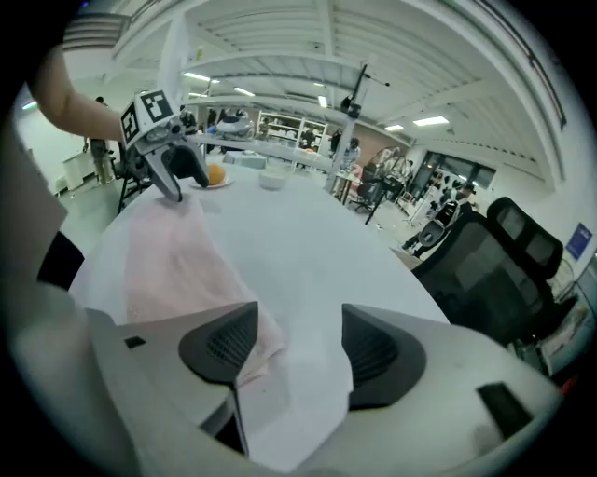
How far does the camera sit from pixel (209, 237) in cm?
23.0 centimeters
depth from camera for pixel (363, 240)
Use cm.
33.6 centimeters
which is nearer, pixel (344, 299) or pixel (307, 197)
Pixel (344, 299)
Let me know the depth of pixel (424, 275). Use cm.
46.8 centimeters
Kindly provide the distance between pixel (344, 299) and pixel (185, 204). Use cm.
40.3 centimeters
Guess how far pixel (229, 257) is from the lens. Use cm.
20.6 centimeters
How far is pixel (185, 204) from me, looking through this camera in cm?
28.9 centimeters
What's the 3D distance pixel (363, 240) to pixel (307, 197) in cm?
23.1 centimeters
